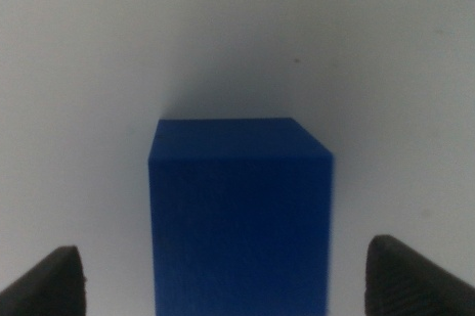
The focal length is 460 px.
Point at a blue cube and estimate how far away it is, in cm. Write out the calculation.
Position in the image: (239, 221)
Endpoints: (151, 223), (329, 221)
Size in the image = sqrt((329 - 151)**2 + (223 - 221)**2) = 178 px
Physical size ~ 4.5 cm
Distance from the camera = focal length * physical size / size in the image = 460 * 4.5 / 178 = 11.6 cm
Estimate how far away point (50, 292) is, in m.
0.10
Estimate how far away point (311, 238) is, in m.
0.12
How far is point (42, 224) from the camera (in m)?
0.17
